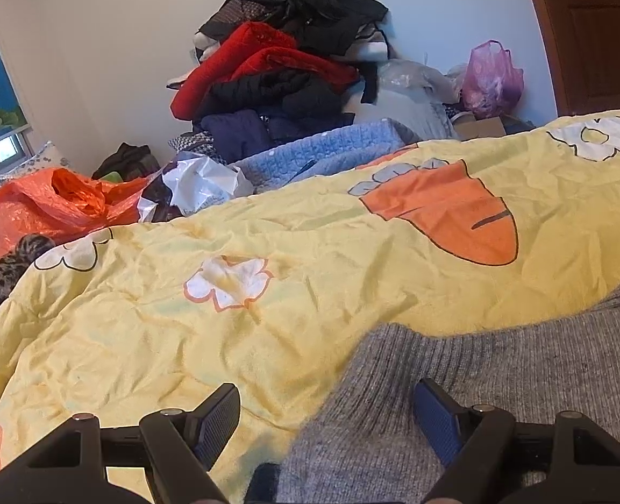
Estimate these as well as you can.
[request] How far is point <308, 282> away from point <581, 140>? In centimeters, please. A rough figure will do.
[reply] around 28cm
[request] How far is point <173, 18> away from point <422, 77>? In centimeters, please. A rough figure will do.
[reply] around 143cm
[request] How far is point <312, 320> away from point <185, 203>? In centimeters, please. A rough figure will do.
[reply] around 40cm
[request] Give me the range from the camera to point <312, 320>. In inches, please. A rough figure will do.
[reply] around 8in
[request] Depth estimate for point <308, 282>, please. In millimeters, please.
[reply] around 243mm
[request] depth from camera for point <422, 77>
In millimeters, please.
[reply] around 1474mm
